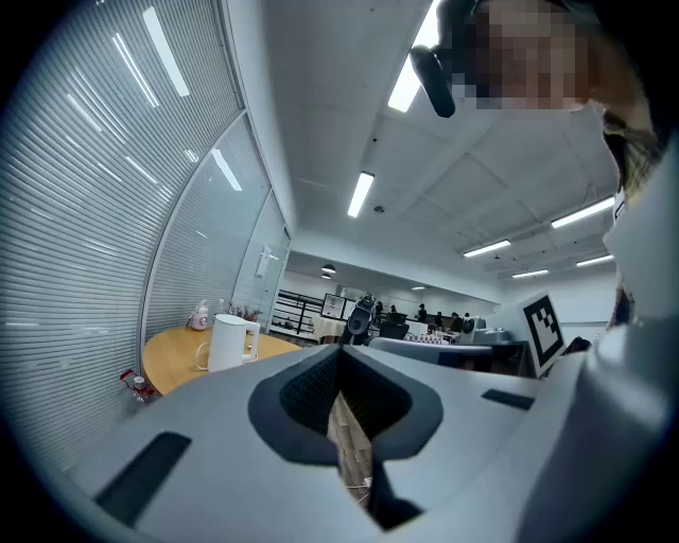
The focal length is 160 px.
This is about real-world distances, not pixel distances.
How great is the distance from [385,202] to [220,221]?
3399mm

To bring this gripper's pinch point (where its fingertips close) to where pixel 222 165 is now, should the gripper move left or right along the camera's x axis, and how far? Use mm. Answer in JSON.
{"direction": "left", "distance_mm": 863}

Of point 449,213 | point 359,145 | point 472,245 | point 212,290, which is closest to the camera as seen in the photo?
point 212,290

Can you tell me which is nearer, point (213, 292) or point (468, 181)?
point (213, 292)

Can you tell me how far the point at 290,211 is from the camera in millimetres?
2943

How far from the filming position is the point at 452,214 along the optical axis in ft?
10.694

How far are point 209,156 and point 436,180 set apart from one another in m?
3.391

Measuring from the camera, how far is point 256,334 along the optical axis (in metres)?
0.624

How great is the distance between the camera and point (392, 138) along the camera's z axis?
203.4cm

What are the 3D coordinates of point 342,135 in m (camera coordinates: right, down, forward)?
(0.045, -2.157, 2.141)

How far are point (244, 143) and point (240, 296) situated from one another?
1.634 m

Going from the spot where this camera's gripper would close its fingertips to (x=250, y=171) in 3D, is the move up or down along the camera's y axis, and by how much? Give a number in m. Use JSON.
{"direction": "up", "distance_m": 0.993}

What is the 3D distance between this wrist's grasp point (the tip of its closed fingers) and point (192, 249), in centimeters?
128.3

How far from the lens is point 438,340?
2989mm

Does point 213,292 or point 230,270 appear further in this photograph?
point 230,270

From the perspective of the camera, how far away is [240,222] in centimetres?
141.0

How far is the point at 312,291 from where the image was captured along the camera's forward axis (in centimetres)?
546.1

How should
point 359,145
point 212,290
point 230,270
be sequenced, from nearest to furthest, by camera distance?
point 212,290 → point 230,270 → point 359,145

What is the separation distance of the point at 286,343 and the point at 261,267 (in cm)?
149.2

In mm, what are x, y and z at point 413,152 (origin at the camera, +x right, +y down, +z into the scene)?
(1220, -1933, 2166)

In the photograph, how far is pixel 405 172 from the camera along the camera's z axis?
2.606 metres

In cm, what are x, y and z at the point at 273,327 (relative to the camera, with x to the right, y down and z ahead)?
(-164.3, 145.3, 368.8)

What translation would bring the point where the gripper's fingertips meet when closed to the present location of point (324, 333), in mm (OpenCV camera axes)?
(-280, 1105, 2628)

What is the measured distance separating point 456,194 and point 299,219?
365.7 cm

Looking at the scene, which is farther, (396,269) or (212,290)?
(396,269)

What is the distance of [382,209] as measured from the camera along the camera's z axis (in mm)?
2541

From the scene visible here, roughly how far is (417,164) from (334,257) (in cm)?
270.1
